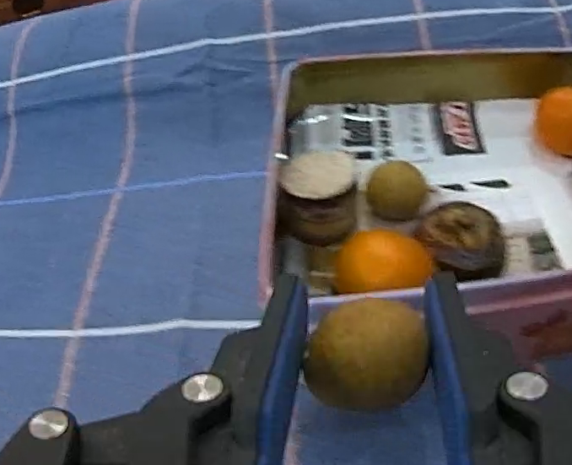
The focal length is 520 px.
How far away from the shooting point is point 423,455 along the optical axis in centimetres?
15.2

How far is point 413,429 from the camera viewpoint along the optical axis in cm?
15.9

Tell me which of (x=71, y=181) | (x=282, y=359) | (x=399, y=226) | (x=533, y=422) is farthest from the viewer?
(x=71, y=181)

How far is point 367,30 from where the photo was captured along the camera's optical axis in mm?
279

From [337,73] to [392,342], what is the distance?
0.183 metres

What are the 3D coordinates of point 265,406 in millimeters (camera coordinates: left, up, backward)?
(4, -28, -82)

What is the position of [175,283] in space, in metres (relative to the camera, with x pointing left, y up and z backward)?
(0.048, -0.022, -0.219)

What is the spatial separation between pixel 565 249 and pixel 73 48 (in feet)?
1.008

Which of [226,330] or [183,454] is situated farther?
[226,330]

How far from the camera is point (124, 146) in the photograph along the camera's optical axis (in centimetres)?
29.0

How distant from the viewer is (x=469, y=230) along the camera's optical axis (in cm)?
18.5

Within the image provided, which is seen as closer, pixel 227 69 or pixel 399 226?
pixel 399 226

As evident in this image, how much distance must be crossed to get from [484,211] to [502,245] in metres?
0.016

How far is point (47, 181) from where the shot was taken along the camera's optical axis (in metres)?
0.284

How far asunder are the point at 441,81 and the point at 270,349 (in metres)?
0.207

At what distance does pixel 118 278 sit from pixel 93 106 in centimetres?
12.7

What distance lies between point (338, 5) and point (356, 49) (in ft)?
0.105

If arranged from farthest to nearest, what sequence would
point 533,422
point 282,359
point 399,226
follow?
point 399,226, point 282,359, point 533,422

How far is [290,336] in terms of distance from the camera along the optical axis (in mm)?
102

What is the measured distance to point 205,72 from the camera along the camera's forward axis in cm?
28.9

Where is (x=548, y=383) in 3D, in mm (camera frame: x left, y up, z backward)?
(-43, -27, -76)

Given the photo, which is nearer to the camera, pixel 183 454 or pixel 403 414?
pixel 183 454

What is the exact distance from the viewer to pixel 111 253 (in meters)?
0.237
